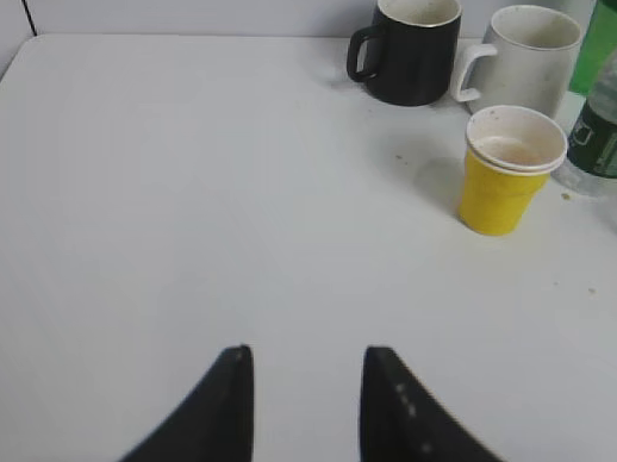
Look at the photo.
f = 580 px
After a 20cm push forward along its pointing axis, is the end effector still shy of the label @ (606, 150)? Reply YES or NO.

YES

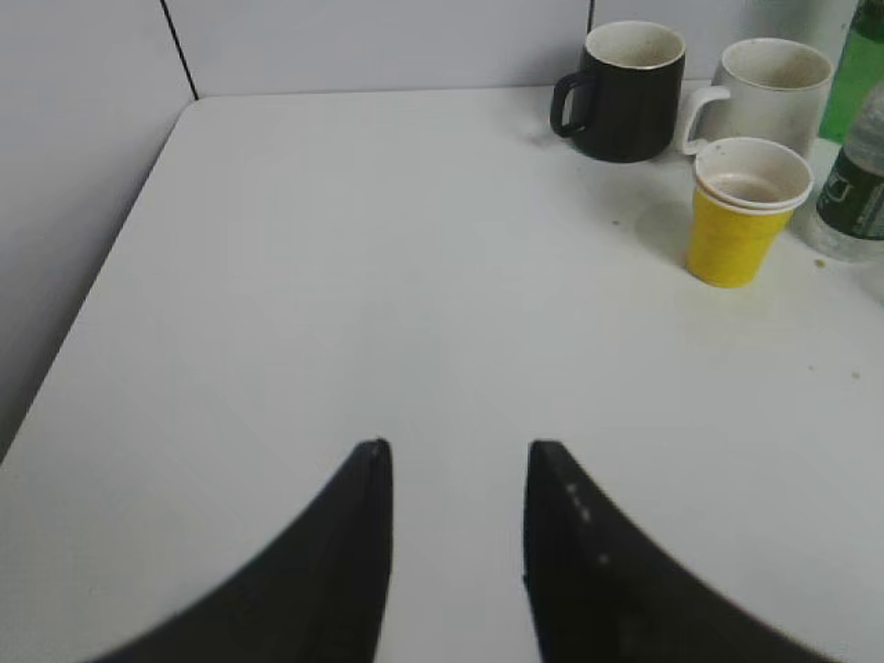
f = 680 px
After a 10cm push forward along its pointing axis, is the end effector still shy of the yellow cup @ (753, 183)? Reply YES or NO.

YES

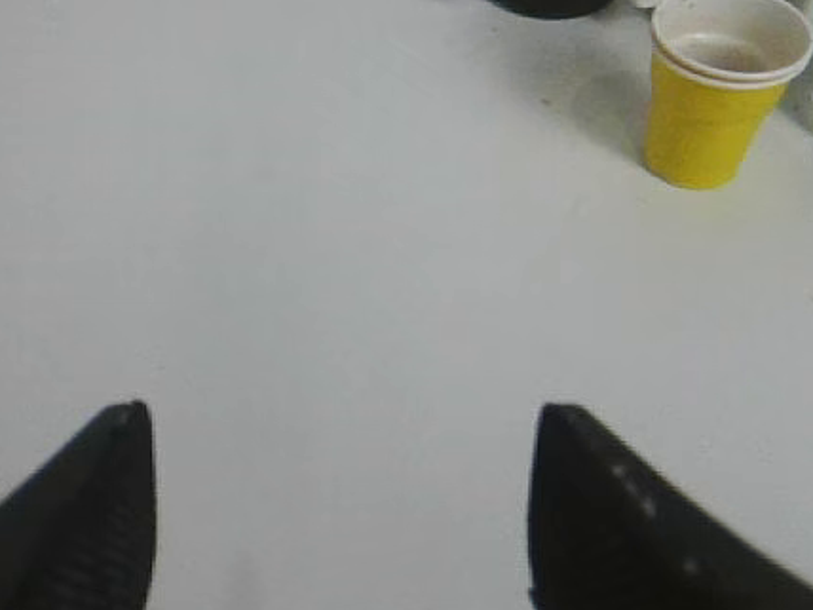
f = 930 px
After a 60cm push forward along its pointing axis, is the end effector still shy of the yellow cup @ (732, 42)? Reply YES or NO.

NO

